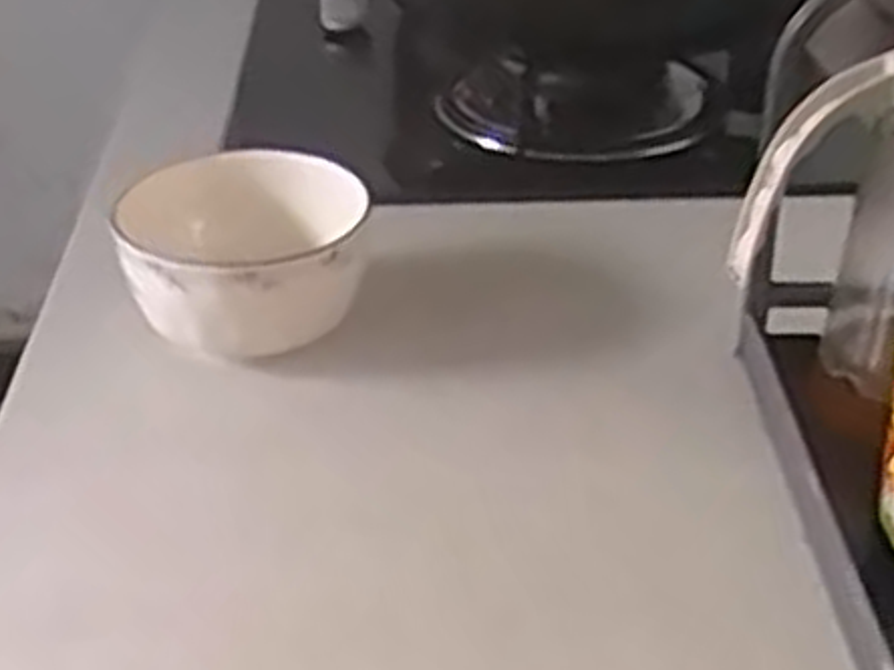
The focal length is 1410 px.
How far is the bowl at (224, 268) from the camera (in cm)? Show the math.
Edge pixels: (114, 252), (364, 252)
True size ≈ 13.0 cm
Size in pixels = 364 − 114 = 250 px
Distance from the camera = focal length × true size ÷ size in pixels = 1410 × 13.0 ÷ 250 = 73.3 cm
